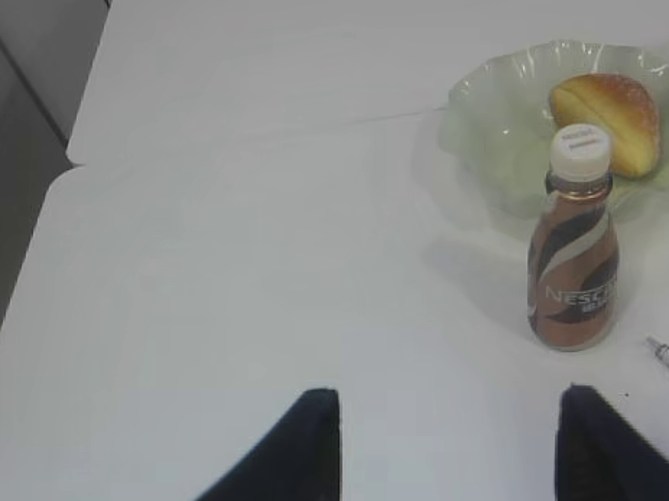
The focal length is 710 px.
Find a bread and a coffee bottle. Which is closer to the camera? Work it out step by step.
Bread: pixel (611, 101), depth ≈ 56.3 cm
Coffee bottle: pixel (572, 260), depth ≈ 41.6 cm
Comparison: 41.6 < 56.3
Answer: coffee bottle
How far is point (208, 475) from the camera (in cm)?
44.8
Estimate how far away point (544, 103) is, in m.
0.639
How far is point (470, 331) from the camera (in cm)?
50.0
